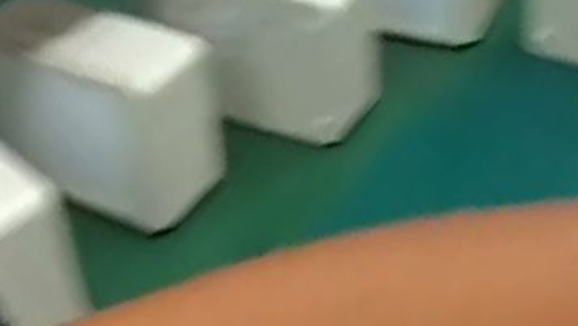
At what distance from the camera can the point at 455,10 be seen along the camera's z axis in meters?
0.725

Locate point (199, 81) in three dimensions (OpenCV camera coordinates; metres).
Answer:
(-0.049, -0.044, 0.578)

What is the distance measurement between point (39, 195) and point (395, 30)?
0.326 meters

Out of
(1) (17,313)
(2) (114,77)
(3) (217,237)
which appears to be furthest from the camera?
(3) (217,237)

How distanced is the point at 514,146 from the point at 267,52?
0.176 m

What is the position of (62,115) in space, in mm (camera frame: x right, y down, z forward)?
(-124, -26, 577)

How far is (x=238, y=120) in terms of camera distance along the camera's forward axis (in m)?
0.674

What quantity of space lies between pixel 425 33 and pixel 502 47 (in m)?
0.057

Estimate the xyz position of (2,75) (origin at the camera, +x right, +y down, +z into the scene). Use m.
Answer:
(-0.161, -0.049, 0.591)

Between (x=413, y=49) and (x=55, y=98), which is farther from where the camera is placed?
(x=413, y=49)

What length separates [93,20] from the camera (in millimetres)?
579

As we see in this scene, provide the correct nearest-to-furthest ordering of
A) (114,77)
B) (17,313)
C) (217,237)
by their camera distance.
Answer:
(17,313) < (114,77) < (217,237)

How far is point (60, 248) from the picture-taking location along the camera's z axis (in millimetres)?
498

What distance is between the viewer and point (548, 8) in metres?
0.667

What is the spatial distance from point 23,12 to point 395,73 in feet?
0.822

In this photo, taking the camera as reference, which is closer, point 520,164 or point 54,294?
point 54,294

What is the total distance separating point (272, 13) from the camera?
2.027 ft

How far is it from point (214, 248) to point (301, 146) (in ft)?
0.277

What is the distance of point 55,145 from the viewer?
0.595m

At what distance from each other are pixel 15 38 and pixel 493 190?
0.315m

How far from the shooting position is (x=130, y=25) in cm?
57.8

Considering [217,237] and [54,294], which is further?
[217,237]

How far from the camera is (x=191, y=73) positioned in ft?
1.864
